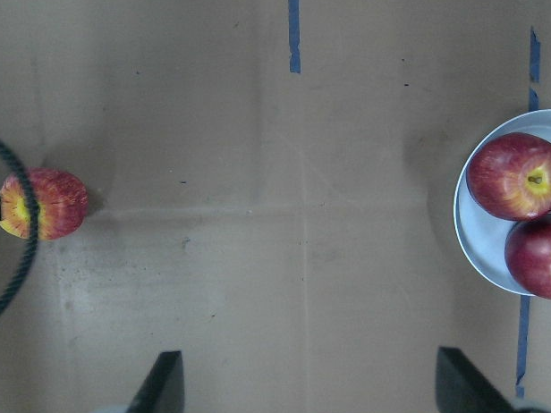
The spot at pixel (472, 341) is how far from the camera?
(A) 0.443 meters
(B) 0.271 meters
Answer: (A) 0.443 meters
How far from the spot at pixel (142, 141) is the spot at pixel (80, 81)?
(A) 0.252 meters
(B) 0.445 meters
(C) 0.080 meters
(D) 0.142 meters
Answer: (C) 0.080 meters
Distance between the spot at pixel (472, 341) and the spot at pixel (436, 273) please
(A) 0.533 meters
(B) 0.086 meters
(C) 0.158 meters
(D) 0.291 meters
Answer: (B) 0.086 meters
What's the distance to the spot at pixel (318, 110) from the camera position?
(A) 0.797 meters
(B) 0.208 meters
(C) 0.407 meters
(D) 0.107 meters
Answer: (C) 0.407 meters
If I drew a straight line from the spot at pixel (535, 334) to the spot at pixel (8, 373), how long would it be?
(A) 4.263 meters
(B) 2.171 meters
(C) 0.563 meters
(D) 1.105 meters
Answer: (C) 0.563 meters
Can you tell how far the spot at pixel (80, 81) is from the camera?
(A) 0.398 meters
(B) 0.719 meters
Answer: (A) 0.398 meters
